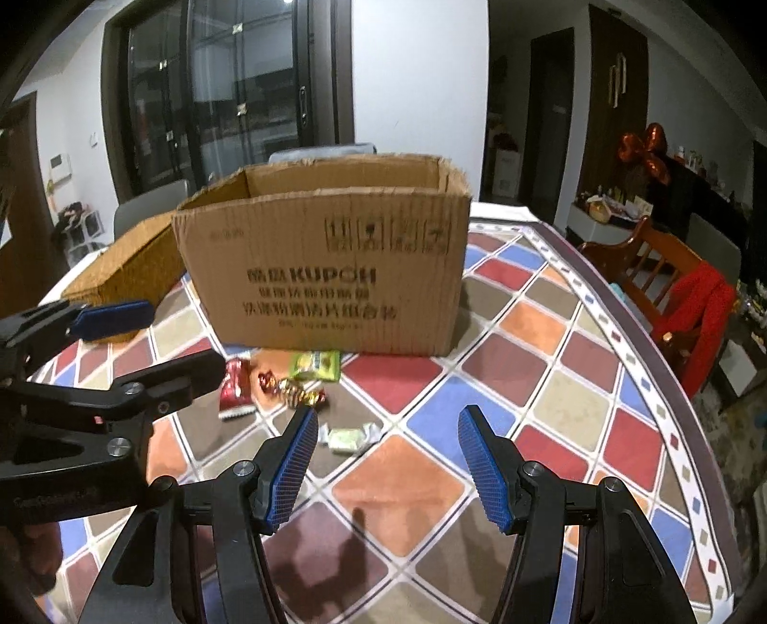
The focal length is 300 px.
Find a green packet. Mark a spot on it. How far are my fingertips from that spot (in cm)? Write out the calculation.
Where the fingertips would meet: at (390, 412), depth ≈ 12.9 cm
Green packet: at (310, 365), depth ≈ 24.7 cm
Forward = object depth - fingertip depth = 24.7 - 12.9 = 11.8 cm
Right of the fingertips ≈ -6.7 cm
Down from the fingertips ≈ -0.7 cm
Distance = sqrt(forward^2 + right^2 + down^2) = sqrt(11.8^2 + (-6.7)^2 + (-0.7)^2) = 13.6 cm
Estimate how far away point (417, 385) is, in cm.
24.8
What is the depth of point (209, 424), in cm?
21.2
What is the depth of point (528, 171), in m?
2.75
